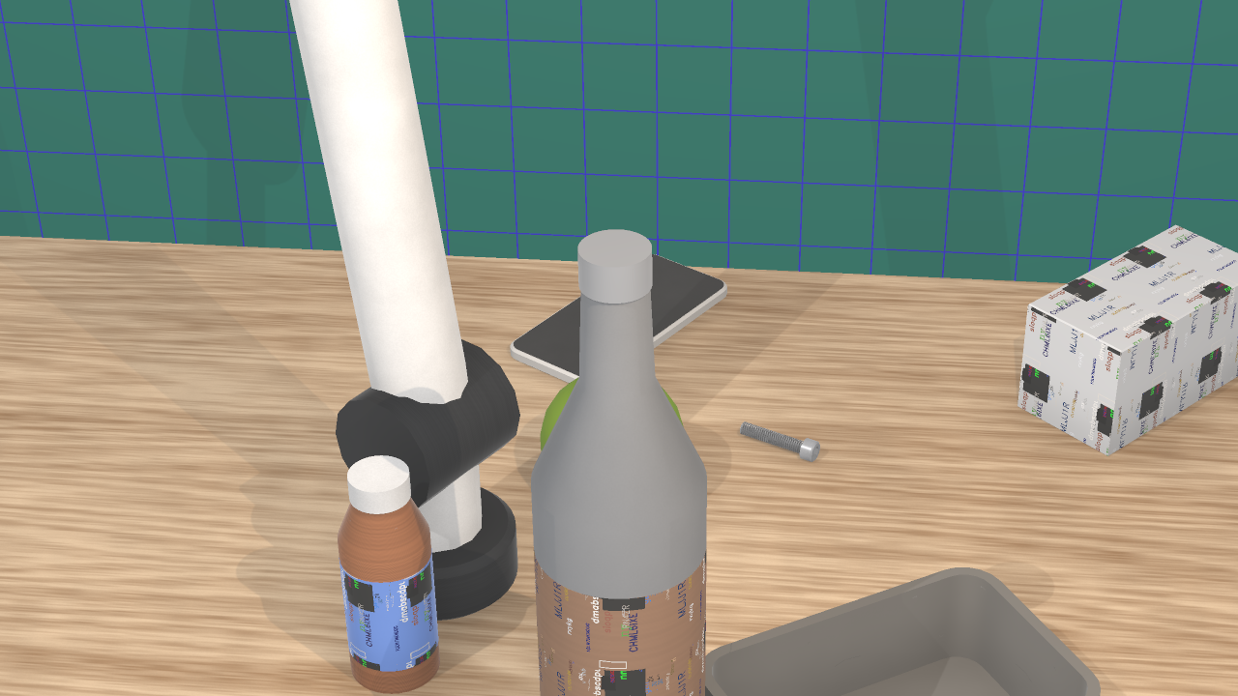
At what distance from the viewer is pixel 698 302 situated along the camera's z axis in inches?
55.34

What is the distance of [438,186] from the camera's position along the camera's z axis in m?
1.691

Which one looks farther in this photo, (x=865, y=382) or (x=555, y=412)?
(x=865, y=382)

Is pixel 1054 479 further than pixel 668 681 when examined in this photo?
Yes

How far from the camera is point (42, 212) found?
174.4 centimetres

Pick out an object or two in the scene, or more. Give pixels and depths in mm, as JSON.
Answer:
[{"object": "bottle", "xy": [619, 505], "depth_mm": 919}]

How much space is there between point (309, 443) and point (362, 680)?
21.8cm

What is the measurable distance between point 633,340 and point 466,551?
290 mm

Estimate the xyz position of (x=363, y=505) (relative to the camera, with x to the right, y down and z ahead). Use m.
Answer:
(-0.123, 0.075, 1.061)

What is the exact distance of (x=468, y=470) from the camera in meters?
1.136

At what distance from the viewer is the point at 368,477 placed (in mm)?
1065

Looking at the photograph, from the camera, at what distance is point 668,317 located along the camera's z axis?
1391mm

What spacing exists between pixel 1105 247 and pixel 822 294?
13.00 inches

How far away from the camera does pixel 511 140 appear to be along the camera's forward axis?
5.454 ft

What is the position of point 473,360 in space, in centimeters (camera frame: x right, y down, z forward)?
(-7.5, 0.6, 113.4)

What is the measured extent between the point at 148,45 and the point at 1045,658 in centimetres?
89.4

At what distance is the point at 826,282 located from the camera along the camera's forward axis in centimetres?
143.9

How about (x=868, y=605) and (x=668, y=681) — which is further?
(x=868, y=605)
